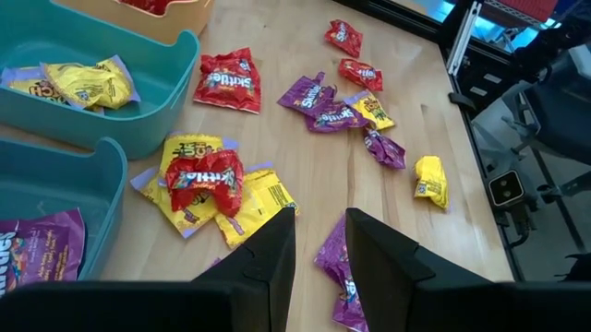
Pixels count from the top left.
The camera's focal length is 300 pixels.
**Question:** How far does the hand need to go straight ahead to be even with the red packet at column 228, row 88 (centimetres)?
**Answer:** 28.6 centimetres in the pointing direction.

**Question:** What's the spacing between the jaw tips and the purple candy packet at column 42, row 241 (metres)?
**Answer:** 0.237 metres.

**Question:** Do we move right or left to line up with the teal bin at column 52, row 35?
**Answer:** My answer: left.

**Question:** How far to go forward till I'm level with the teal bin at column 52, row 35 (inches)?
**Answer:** Something like 10.2 inches.

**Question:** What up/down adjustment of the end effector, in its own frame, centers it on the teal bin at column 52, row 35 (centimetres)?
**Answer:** For the arm to point straight at the teal bin at column 52, row 35, its up/down shift in gripper coordinates is 8.3 centimetres up.

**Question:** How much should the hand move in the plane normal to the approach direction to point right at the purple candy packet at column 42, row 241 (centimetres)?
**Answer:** Aligning the claw with the purple candy packet at column 42, row 241 in the tool frame takes 20.4 centimetres to the left and 7.3 centimetres down.

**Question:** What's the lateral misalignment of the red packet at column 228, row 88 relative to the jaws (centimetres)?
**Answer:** For the red packet at column 228, row 88: 9.7 centimetres to the left.

